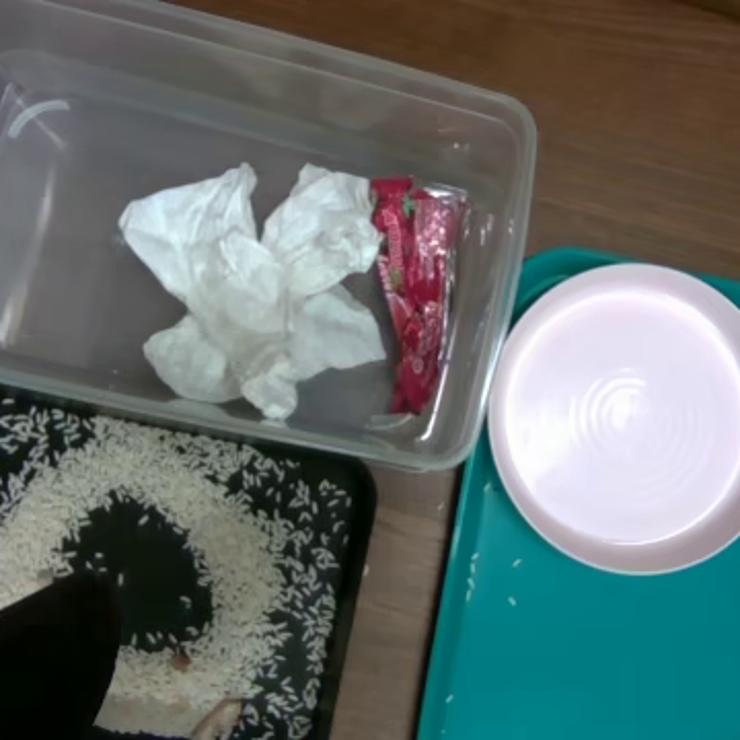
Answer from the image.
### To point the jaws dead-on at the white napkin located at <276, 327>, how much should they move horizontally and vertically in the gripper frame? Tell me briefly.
You'd move 0.088 m left and 0.065 m down.

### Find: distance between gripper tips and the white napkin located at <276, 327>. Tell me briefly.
Roughly 0.286 m.

